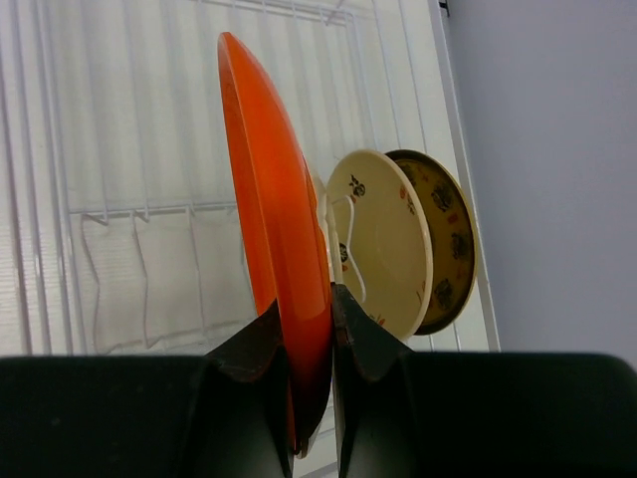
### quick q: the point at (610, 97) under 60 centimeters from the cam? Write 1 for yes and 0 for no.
1

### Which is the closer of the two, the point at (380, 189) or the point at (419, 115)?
The point at (380, 189)

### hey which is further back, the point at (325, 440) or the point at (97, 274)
The point at (325, 440)

